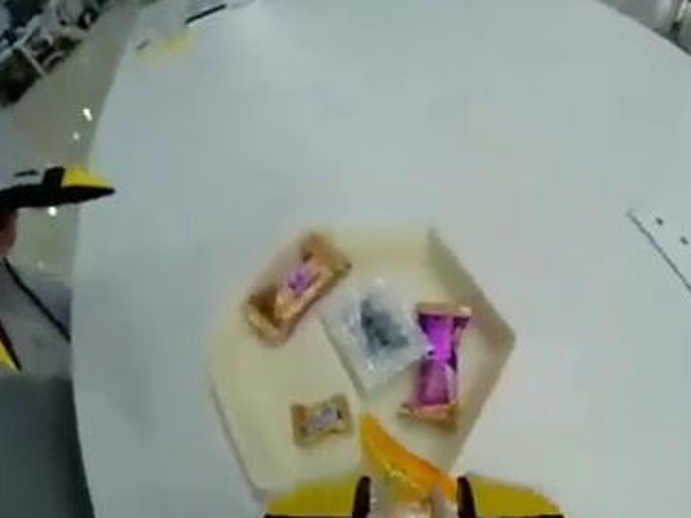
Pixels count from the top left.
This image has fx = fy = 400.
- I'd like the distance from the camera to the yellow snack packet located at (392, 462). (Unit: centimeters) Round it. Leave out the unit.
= 13
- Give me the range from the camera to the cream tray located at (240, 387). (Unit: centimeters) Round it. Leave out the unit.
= 29
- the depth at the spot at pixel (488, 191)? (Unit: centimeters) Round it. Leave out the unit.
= 37
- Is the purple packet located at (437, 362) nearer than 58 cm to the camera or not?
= yes
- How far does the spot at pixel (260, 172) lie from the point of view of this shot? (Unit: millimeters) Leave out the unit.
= 431
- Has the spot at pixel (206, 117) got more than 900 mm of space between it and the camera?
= no
